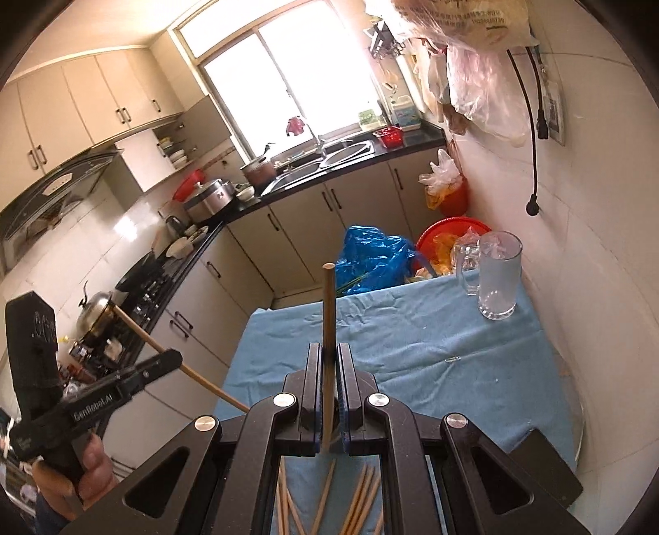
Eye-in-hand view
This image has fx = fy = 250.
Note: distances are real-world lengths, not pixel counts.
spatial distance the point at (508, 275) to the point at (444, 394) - 22.0 cm.
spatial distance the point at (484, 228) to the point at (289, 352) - 74.1 cm.
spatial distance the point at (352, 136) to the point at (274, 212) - 77.2 cm.
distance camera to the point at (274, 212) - 148.2 cm.
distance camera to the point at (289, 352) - 56.1 cm.
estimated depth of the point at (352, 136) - 154.4 cm.
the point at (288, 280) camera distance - 186.6 cm.
